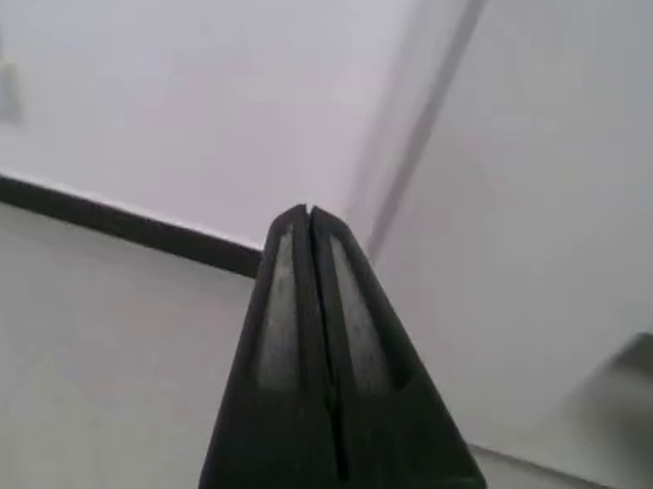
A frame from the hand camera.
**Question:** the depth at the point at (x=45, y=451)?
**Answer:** 65.0 centimetres

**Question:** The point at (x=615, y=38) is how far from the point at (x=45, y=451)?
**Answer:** 73.0 centimetres

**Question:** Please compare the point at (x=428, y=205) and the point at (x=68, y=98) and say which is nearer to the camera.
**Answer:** the point at (x=428, y=205)

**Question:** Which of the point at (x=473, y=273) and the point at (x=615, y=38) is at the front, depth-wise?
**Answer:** the point at (x=615, y=38)

